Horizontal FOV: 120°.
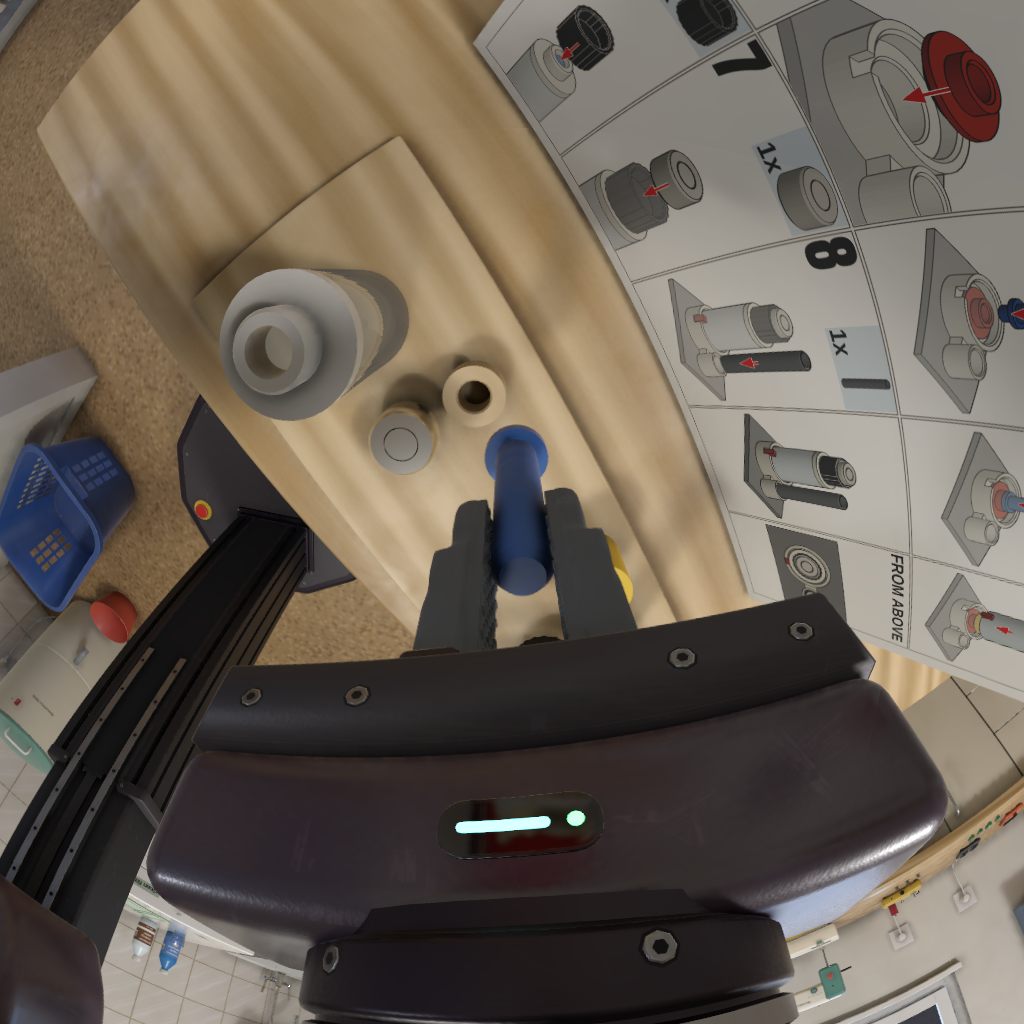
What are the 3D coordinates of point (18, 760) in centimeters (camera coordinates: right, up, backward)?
(-190.9, -96.1, -100.5)

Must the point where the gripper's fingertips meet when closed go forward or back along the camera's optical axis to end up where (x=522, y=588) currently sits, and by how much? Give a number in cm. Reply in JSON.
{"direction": "back", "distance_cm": 2.9}

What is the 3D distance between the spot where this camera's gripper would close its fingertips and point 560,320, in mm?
151

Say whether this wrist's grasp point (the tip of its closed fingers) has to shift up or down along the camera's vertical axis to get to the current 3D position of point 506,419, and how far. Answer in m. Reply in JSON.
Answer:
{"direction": "up", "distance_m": 0.056}

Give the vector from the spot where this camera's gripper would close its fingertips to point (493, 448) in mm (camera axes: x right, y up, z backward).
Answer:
(-11, 30, -47)

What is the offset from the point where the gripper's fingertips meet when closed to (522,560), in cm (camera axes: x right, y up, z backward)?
(0.0, -1.0, 3.3)

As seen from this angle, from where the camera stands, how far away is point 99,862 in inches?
11.12

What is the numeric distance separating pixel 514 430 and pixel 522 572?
0.298 feet

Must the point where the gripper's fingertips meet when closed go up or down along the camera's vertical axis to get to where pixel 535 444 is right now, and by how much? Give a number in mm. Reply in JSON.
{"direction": "up", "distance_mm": 32}

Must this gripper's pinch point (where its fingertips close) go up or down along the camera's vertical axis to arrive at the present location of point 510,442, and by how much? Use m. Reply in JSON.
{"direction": "up", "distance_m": 0.032}

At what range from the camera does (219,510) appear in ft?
3.074

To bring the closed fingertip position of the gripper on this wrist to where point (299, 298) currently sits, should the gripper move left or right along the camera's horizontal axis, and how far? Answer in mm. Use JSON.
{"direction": "left", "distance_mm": 80}

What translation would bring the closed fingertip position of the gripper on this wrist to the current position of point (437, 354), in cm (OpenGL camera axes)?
(-4.4, 9.1, -9.8)

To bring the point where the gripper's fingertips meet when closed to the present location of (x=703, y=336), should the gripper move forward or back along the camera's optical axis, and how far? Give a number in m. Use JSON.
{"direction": "forward", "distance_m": 0.063}

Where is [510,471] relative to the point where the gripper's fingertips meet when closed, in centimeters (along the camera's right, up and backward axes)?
(-0.3, 1.8, -1.4)

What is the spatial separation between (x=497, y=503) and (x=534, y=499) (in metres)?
0.013

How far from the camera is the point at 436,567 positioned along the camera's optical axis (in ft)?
0.411

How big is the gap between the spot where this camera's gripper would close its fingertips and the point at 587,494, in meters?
0.146

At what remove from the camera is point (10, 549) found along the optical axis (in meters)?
1.008

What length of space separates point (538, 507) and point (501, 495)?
15mm
